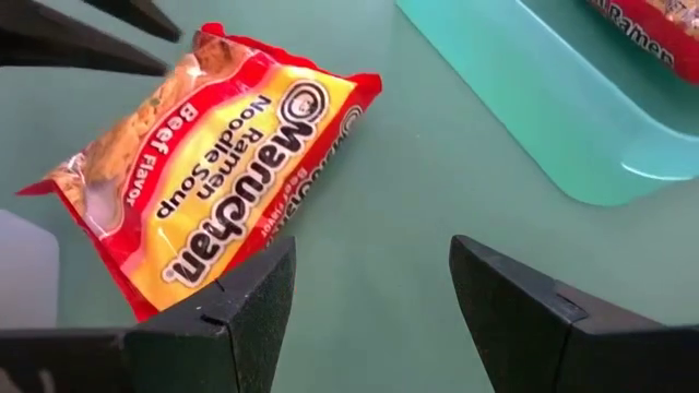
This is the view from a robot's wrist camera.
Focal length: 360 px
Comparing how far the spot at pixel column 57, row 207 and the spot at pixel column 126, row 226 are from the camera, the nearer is the spot at pixel column 126, row 226.
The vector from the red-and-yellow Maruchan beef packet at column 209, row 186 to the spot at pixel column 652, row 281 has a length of 178 mm.
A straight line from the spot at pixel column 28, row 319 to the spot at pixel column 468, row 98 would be 238 mm long.
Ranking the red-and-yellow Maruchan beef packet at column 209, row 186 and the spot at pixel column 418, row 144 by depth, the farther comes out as the spot at pixel column 418, row 144.
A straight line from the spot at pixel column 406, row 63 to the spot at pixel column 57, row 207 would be 215 mm long.
